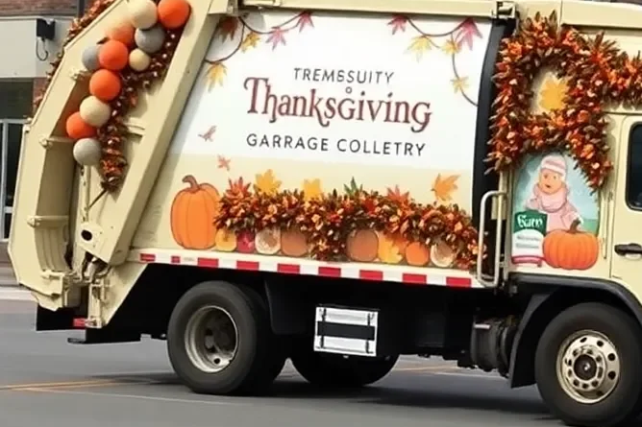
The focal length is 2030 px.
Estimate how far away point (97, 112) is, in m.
16.969
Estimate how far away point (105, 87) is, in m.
16.953
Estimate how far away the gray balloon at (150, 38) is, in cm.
1693.8
